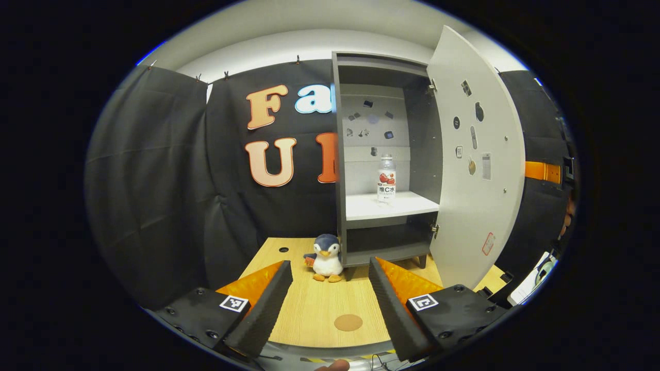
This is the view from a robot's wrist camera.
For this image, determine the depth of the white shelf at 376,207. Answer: 55.3 cm or so.
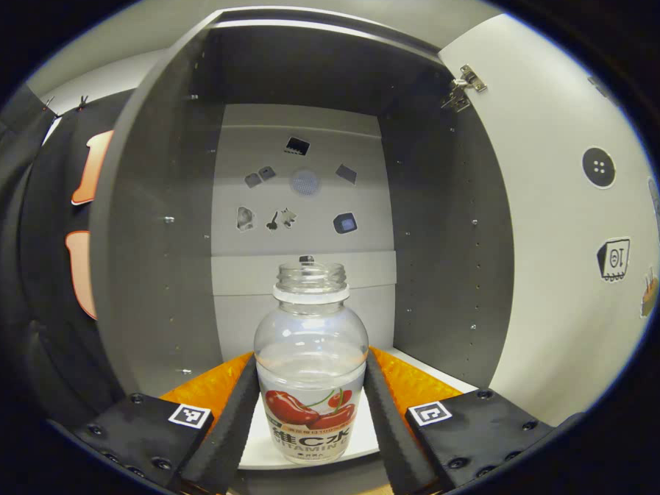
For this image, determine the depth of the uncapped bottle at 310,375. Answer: 9.9 cm or so.
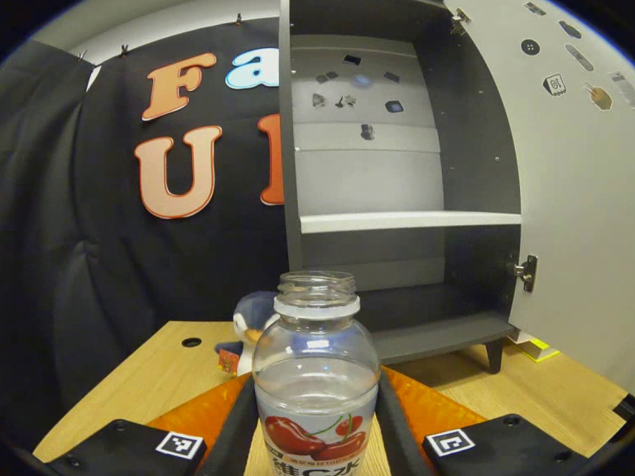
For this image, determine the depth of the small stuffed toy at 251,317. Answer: 35.0 cm or so.
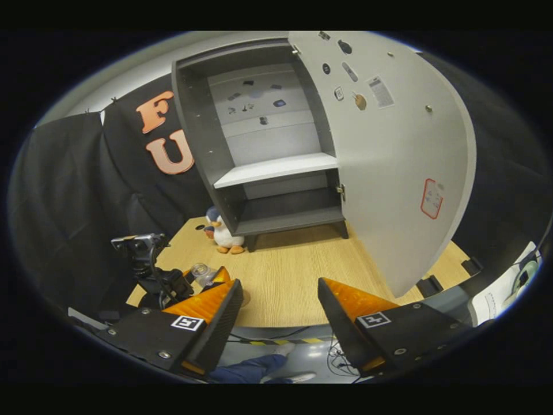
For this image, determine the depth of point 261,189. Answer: 100.3 cm or so.
